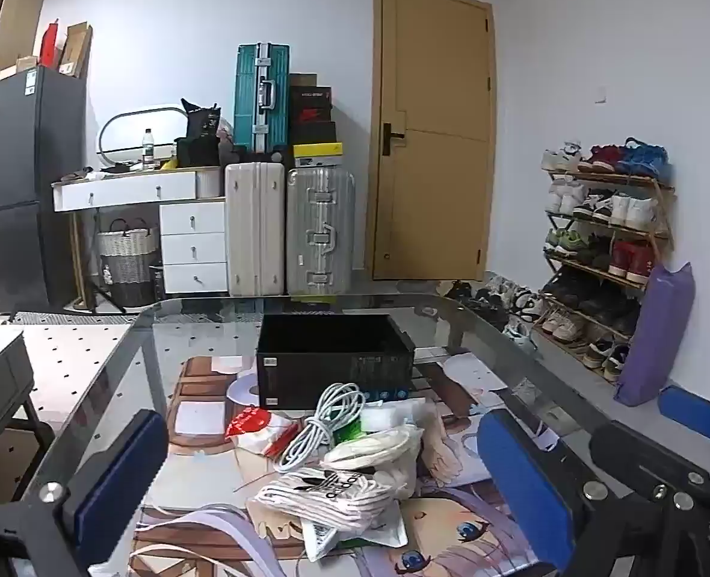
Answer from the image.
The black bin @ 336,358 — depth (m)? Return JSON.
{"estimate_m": 0.39}
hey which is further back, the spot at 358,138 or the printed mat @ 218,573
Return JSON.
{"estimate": "spot at 358,138"}
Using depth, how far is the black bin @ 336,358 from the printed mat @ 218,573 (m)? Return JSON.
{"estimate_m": 0.25}
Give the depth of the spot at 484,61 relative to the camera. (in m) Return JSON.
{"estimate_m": 2.22}
